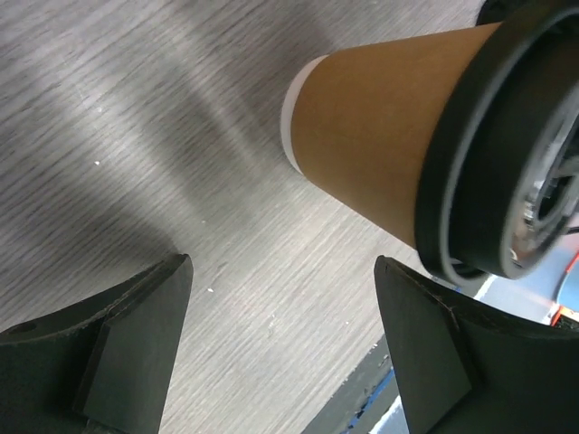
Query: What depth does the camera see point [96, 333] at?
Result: Roughly 75 mm.
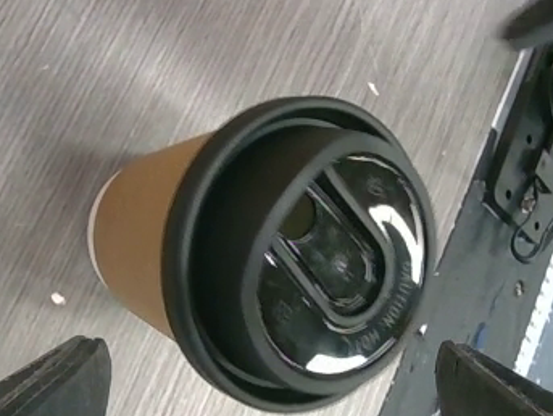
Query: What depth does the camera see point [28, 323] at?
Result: Roughly 223 mm.
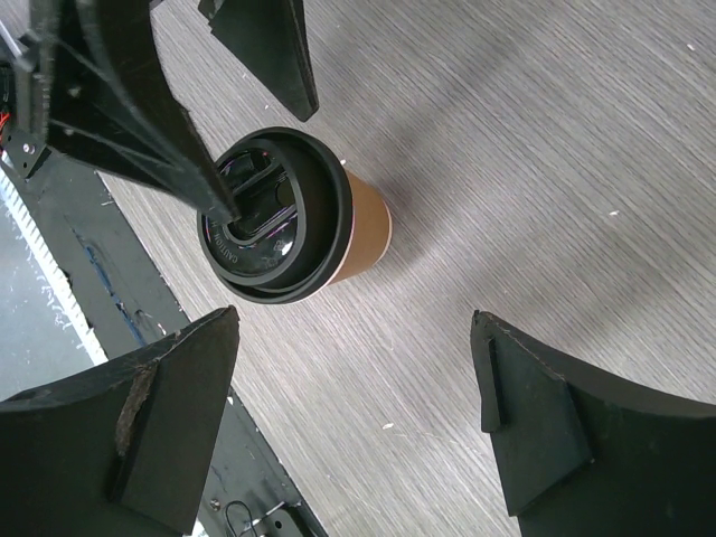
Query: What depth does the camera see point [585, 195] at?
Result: Roughly 247 mm.
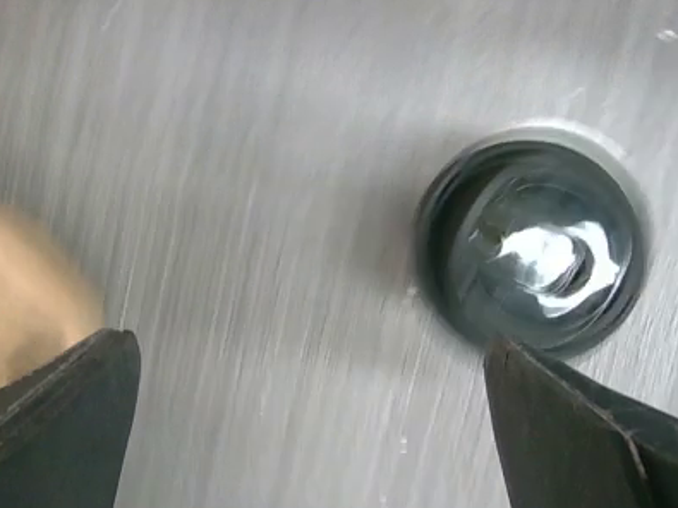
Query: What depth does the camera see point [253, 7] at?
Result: Roughly 335 mm.
